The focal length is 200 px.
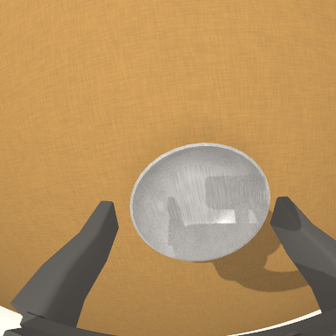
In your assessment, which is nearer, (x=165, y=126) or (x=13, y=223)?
(x=165, y=126)

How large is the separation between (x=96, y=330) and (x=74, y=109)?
62.4 cm

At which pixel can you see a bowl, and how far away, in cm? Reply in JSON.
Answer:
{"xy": [200, 201], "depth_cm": 24.5}

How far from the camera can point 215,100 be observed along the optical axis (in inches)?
7.95

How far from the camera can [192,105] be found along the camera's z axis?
205mm

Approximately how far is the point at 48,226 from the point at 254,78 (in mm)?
360

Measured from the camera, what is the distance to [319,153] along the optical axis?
21.6 cm

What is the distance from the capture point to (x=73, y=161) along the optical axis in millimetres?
236

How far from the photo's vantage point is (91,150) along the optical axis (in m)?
0.23

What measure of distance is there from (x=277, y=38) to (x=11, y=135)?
1.186 ft

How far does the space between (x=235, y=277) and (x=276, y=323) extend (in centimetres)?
34.4

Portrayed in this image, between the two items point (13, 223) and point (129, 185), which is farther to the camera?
point (13, 223)

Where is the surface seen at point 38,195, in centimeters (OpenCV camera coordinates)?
(-19.7, 4.2, 26.0)

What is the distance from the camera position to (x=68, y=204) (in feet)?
0.86

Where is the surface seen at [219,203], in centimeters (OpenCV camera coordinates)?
(6.4, 4.4, 24.5)

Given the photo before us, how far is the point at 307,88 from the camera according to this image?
0.612 ft

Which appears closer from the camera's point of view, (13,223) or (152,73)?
(152,73)

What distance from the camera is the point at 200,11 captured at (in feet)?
0.54
